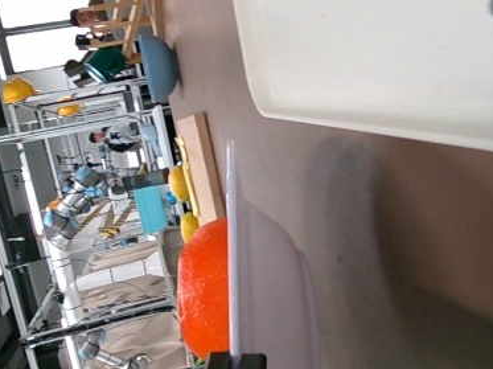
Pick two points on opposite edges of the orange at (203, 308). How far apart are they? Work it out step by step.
True size ~ 6.3 cm
Endpoints: (203, 225), (203, 359)
Apparent size = 359 - 225 = 134 px
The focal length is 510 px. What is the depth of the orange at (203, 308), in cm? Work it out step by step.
Distance = focal length * true size / apparent size = 510 * 6.3 / 134 = 24.0 cm
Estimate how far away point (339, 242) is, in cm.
31.2
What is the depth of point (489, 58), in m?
0.149
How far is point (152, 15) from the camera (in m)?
1.048
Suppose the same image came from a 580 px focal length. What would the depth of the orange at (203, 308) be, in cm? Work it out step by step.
Distance = focal length * true size / apparent size = 580 * 6.3 / 134 = 27.3 cm
